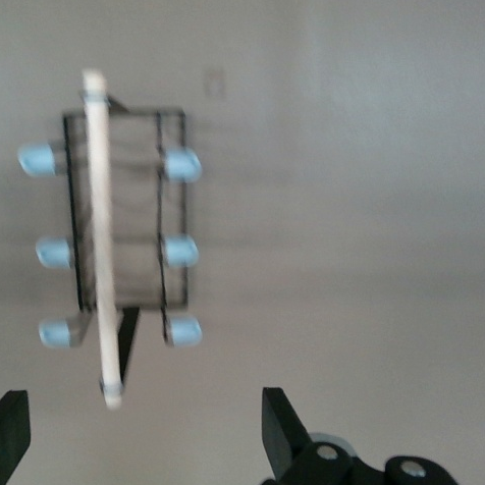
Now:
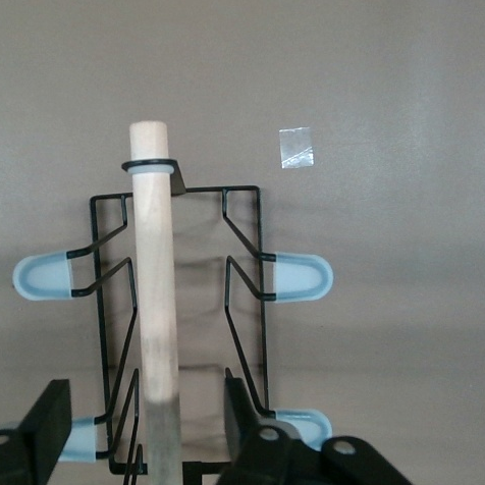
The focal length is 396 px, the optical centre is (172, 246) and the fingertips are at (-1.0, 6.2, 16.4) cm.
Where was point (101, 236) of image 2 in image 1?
[71, 143]
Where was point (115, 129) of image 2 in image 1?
[80, 60]
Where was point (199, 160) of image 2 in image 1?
[143, 88]
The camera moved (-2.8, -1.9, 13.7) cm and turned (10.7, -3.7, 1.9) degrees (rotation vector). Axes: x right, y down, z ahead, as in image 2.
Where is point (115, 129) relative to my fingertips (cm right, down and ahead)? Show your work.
Same point in image 1: (80, 60)
Lens distortion: small
Corrected for the turn = (80, 60) rotated by (-10.7, 3.7, -1.9) degrees = (107, 148)
Shift in y = 148 - 129 = 19 px
Pixels from centre = 148 - 246 = -98 px
Depth = (focal length * move down - pixels from centre * move ahead) / shift = (396 * (-1.9) - (-98) * 13.7) / 19 = (-752.4 - (-1342.6)) / 19 = 590.2 / 19 = 31.1 cm
Right of the camera = (x - centre x) * depth / focal length = (115 - 172) * 31.1 / 396 = -4.5 cm
Down from the camera = (y - centre y) * depth / focal length = (129 - 246) * 31.1 / 396 = -9.2 cm
From the fingertips = (right, down, depth) - fingertips = (-4.5, -9.2, 31.1) - (-1.0, 6.2, 16.4) = (-3.5, -15.4, 14.7) cm
If I closed now, would that point be between the fingertips? no
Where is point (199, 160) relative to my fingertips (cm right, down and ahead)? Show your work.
Same point in image 1: (143, 88)
Lens distortion: small
Corrected for the turn = (143, 88) rotated by (-10.7, 3.7, -1.9) degrees = (166, 170)
Shift in x = 166 - 199 = -33 px
Pixels from centre = 166 - 172 = -6 px
Depth = (focal length * move right - pixels from centre * move ahead) / shift = (396 * (-2.8) - (-6) * 13.7) / (-33) = (-1108.8 - (-82.2)) / (-33) = -1026.6 / (-33) = 31.1 cm
Right of the camera = (x - centre x) * depth / focal length = (199 - 172) * 31.1 / 396 = 2.1 cm
Down from the camera = (y - centre y) * depth / focal length = (160 - 246) * 31.1 / 396 = -6.8 cm
From the fingertips = (right, down, depth) - fingertips = (2.1, -6.8, 31.1) - (-1.0, 6.2, 16.4) = (3.1, -13.0, 14.7) cm
If I closed now, would that point be between the fingertips? no
